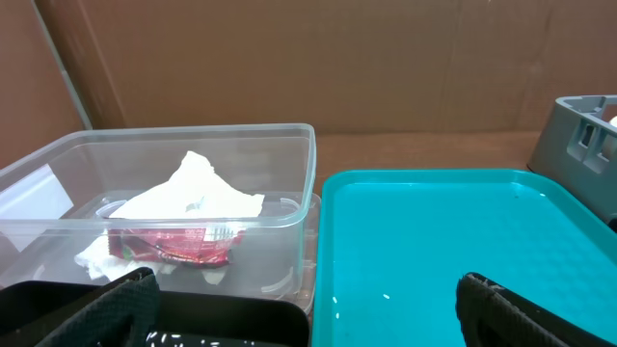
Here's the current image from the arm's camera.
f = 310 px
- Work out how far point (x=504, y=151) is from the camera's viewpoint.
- 20.6 in
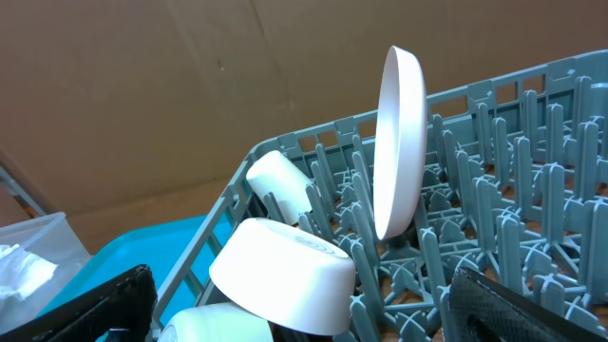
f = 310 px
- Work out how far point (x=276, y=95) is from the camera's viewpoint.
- 23.4 in
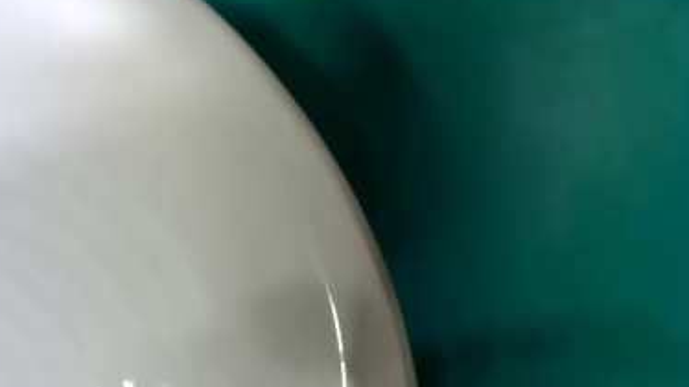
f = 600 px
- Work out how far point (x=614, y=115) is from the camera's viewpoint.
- 4.0 in
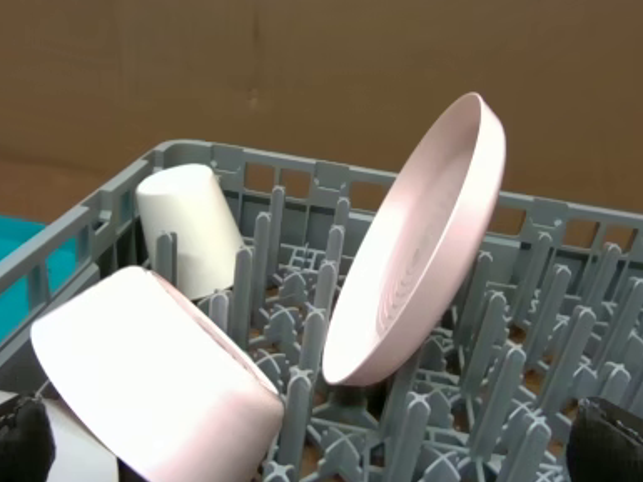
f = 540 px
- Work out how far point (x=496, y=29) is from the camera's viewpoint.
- 20.5 in
